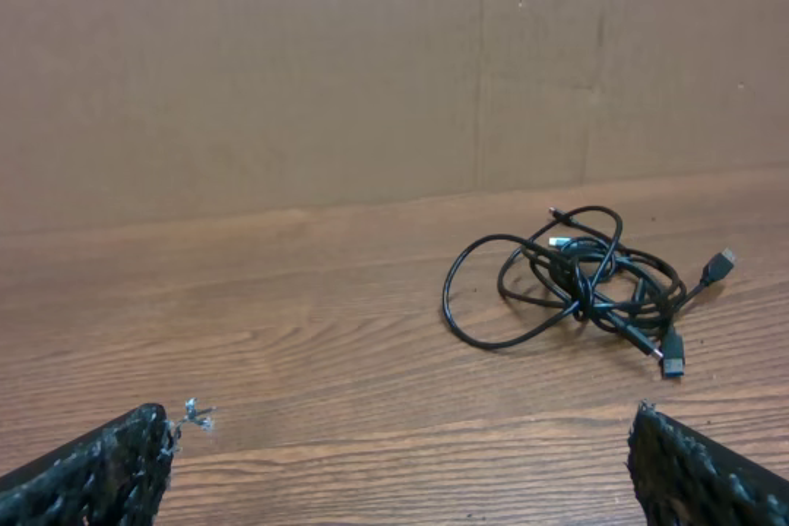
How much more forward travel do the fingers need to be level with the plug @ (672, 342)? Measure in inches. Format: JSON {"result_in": 8.4}
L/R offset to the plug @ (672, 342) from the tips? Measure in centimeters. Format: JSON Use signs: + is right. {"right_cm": 19.4}
